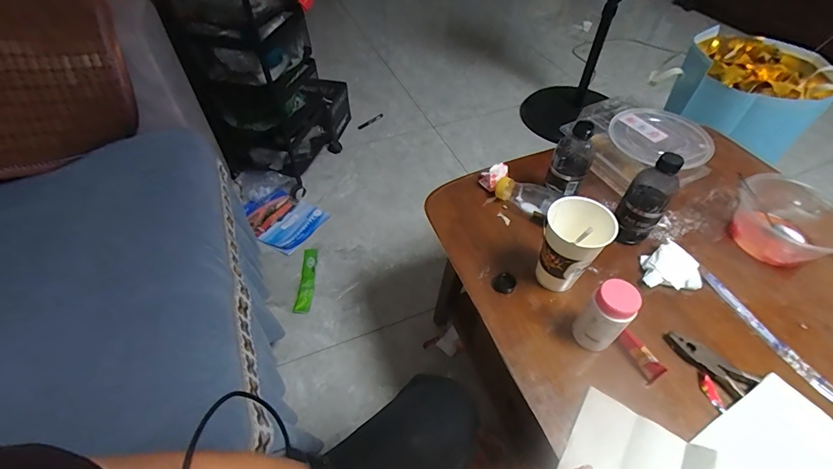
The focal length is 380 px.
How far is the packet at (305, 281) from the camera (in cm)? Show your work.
Opposite edges: (314, 248), (300, 313)
Physical size ≈ 19.7 cm
Apparent size = sqrt((314 - 300)^2 + (313 - 248)^2) = 66 px
Depth = focal length * physical size / apparent size = 380 * 19.7 / 66 = 113.4 cm
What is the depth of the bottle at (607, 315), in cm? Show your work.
Opposite edges: (632, 284), (580, 346)
Physical size ≈ 10.4 cm
Apparent size = sqrt((632 - 580)^2 + (346 - 284)^2) = 81 px
Depth = focal length * physical size / apparent size = 380 * 10.4 / 81 = 48.8 cm
